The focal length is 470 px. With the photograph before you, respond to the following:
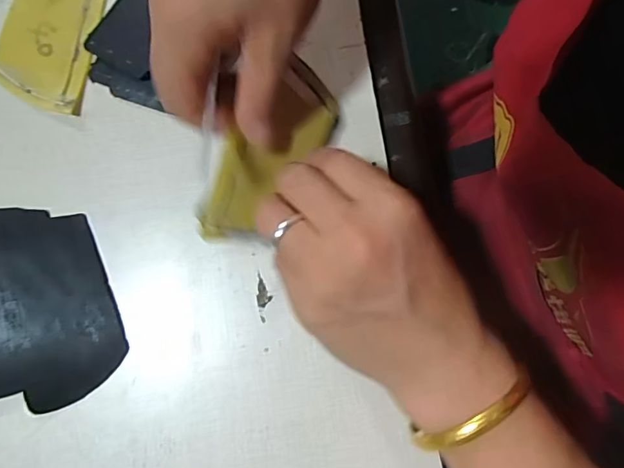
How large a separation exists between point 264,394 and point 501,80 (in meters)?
0.214

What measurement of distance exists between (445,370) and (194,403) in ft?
0.481

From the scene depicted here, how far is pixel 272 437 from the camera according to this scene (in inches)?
10.66

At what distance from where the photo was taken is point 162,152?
0.295 meters

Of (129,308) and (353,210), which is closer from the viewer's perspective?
(353,210)

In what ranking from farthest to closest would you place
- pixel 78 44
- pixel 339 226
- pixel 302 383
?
1. pixel 78 44
2. pixel 302 383
3. pixel 339 226

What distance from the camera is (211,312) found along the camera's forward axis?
282 millimetres

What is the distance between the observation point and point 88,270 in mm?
285

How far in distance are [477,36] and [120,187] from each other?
1.075 metres

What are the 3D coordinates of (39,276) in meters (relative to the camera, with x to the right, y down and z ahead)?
(-0.162, 0.025, 0.282)

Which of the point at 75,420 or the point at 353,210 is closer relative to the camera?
the point at 353,210

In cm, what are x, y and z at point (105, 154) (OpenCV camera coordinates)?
(-13.0, -5.1, 29.7)

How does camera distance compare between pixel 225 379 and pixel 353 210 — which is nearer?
pixel 353 210

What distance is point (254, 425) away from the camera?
0.272m

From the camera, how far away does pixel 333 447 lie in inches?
10.51

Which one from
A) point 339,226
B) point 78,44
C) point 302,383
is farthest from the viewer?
point 78,44

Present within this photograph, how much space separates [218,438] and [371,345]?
11.9 centimetres

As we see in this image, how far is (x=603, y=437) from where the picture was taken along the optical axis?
0.324 m

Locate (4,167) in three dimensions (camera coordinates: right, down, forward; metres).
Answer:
(-0.193, -0.042, 0.296)

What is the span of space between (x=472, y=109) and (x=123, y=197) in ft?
0.909

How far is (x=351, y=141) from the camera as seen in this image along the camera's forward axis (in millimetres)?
289

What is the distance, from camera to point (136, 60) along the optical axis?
0.296 metres

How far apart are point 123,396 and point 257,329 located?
0.280ft
